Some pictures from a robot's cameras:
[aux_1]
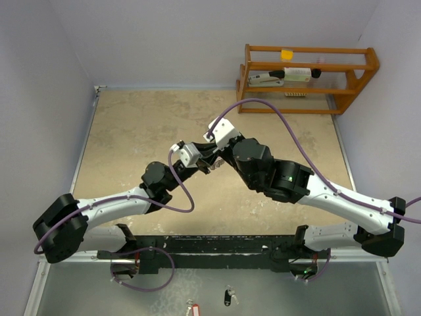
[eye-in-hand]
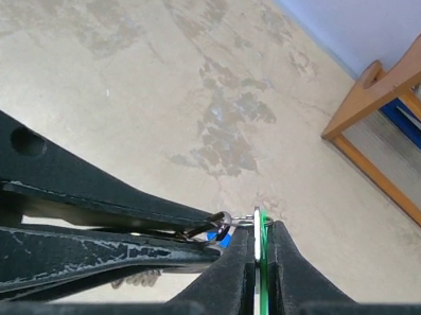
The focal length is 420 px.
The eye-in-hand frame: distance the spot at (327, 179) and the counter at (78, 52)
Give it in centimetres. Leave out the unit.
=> 36.4
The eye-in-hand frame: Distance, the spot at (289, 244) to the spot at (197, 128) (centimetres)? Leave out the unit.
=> 43.8
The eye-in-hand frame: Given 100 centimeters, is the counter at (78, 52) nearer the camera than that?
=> Yes
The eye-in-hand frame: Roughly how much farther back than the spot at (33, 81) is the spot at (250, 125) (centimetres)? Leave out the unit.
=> 8.1
